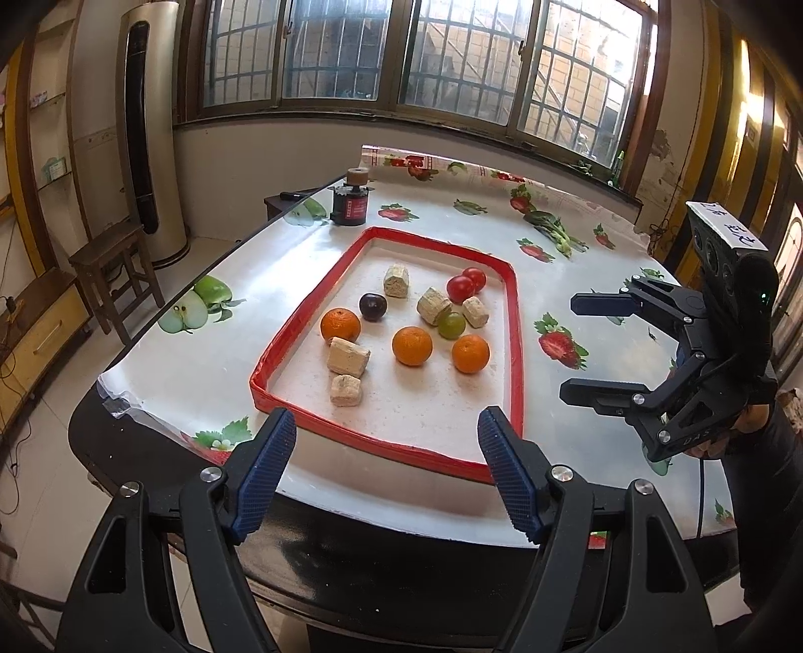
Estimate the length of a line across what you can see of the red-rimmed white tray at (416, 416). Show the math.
Actual span ≈ 21.2 cm
Edge pixels: (291, 315), (523, 379)
Span in pixels = √((523 - 291)² + (379 - 315)²) = 241 px
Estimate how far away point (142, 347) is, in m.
0.223
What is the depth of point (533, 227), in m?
0.617
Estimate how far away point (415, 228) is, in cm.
50.0
